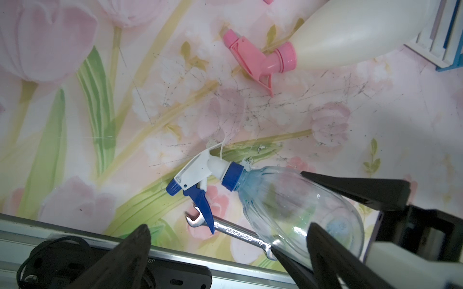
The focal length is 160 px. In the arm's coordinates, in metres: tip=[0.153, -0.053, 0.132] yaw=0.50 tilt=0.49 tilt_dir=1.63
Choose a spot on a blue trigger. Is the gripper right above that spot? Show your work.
Blue trigger: pixel (196, 194)
Going straight down, the gripper lands at: (208, 179)
Error right in the picture ≈ -0.015 m
Error up in the picture ≈ -0.011 m
Picture right, in the arm's axes = (cos(yaw), sin(yaw)) = (cos(0.50), sin(0.50)) = (0.878, 0.479)
Picture up, in the arm's axes = (-sin(yaw), cos(yaw)) = (-0.479, 0.878)
Move = error right × picture right + error up × picture up = -0.015 × (0.878, 0.479) + (-0.011) × (-0.479, 0.878) = (-0.008, -0.017) m
Target = tip + move = (0.153, -0.053) + (-0.008, -0.017) = (0.145, -0.070) m
Length of the move = √((-0.008)² + (-0.017)²) = 0.019 m
Lined up (within 0.02 m)? 0.019 < 0.02, so yes
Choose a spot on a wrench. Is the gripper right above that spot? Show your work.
Wrench: pixel (225, 227)
Going straight down, the gripper lands at: (208, 179)
Error right in the picture ≈ 0.022 m
Error up in the picture ≈ -0.061 m
Picture right, in the arm's axes = (cos(yaw), sin(yaw)) = (cos(0.50), sin(0.50)) = (0.878, 0.479)
Picture up, in the arm's axes = (-sin(yaw), cos(yaw)) = (-0.479, 0.878)
Move = error right × picture right + error up × picture up = 0.022 × (0.878, 0.479) + (-0.061) × (-0.479, 0.878) = (0.049, -0.043) m
Target = tip + move = (0.153, -0.053) + (0.049, -0.043) = (0.202, -0.096) m
Length of the move = √(0.049² + (-0.043)²) = 0.065 m
Lined up (within 0.02 m)? 0.065 ≥ 0.02, so no
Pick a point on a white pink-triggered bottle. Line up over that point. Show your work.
White pink-triggered bottle: pixel (352, 30)
Going straight down, the gripper lands at: (208, 179)
Error right in the picture ≈ 0.143 m
Error up in the picture ≈ 0.154 m
Picture right, in the arm's axes = (cos(yaw), sin(yaw)) = (cos(0.50), sin(0.50)) = (0.878, 0.479)
Picture up, in the arm's axes = (-sin(yaw), cos(yaw)) = (-0.479, 0.878)
Move = error right × picture right + error up × picture up = 0.143 × (0.878, 0.479) + 0.154 × (-0.479, 0.878) = (0.052, 0.204) m
Target = tip + move = (0.153, -0.053) + (0.052, 0.204) = (0.205, 0.151) m
Length of the move = √(0.052² + 0.204²) = 0.211 m
Lined up before moving (within 0.02 m)? 0.211 ≥ 0.02, so no
